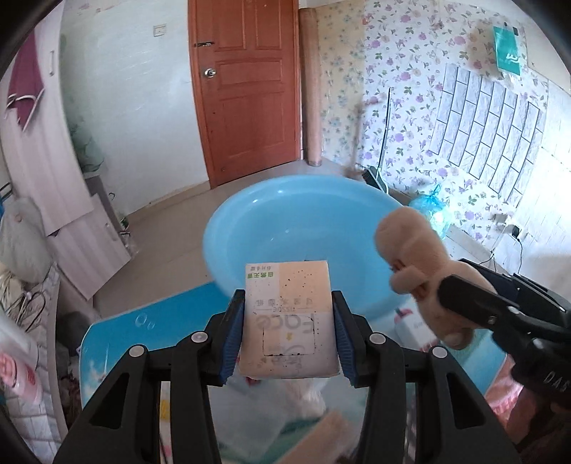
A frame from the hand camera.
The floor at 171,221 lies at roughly 130.3 centimeters from the camera.
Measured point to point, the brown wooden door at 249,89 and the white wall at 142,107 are 75.5 centimeters apart.
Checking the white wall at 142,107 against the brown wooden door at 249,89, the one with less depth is the white wall.
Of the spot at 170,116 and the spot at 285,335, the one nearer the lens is the spot at 285,335.
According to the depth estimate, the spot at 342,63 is 115.2 centimeters from the camera.
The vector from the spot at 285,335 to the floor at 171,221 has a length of 143.5 centimeters.
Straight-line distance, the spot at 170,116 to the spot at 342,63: 122.9 centimeters.
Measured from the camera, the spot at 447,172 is 97.4 centimeters away.
